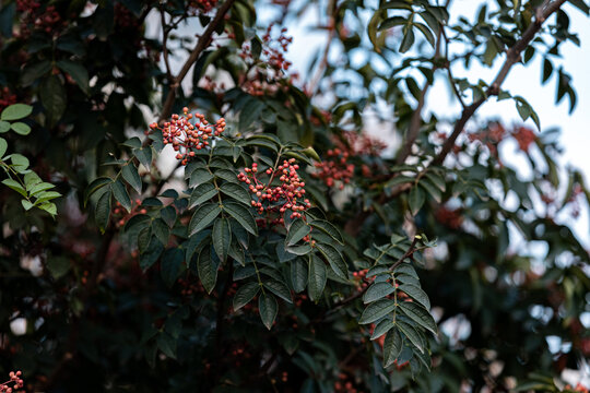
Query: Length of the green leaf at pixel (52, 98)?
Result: about 1.7 inches
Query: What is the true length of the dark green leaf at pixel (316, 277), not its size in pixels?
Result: about 1.3 inches
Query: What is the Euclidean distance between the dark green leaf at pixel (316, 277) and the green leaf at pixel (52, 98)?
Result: about 12.7 inches
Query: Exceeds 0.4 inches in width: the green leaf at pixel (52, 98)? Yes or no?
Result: yes
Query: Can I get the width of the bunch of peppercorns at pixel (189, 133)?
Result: about 2.1 inches
